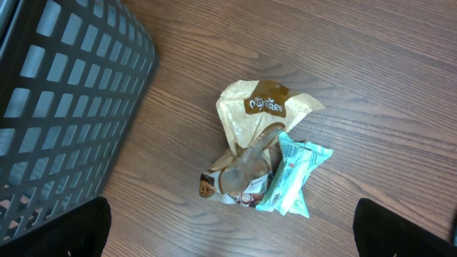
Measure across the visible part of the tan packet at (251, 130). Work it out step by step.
Physical size ≈ 18.7 cm
Endpoints: (206, 198), (283, 85)
Size in pixels = √((283 − 206)² + (198 − 85)²) = 137 px
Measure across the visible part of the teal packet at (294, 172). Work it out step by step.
Physical size ≈ 11.2 cm
Endpoints: (280, 212), (306, 142)
Size in pixels = √((306 − 280)² + (212 − 142)²) = 75 px
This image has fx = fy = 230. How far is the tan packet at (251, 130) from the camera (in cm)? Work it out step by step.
Distance from the camera = focal length × physical size ÷ size in pixels = 230 × 18.7 ÷ 137 = 31.4 cm
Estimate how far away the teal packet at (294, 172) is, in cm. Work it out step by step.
Distance from the camera = focal length × physical size ÷ size in pixels = 230 × 11.2 ÷ 75 = 34.3 cm
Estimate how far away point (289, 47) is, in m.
0.375
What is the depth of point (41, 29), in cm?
17.3
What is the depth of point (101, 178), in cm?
38.4
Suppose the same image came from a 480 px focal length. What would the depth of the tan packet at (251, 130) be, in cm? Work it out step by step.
Distance from the camera = focal length × physical size ÷ size in pixels = 480 × 18.7 ÷ 137 = 65.5 cm
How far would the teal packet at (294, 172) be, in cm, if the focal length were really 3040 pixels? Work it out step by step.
Distance from the camera = focal length × physical size ÷ size in pixels = 3040 × 11.2 ÷ 75 = 454.0 cm
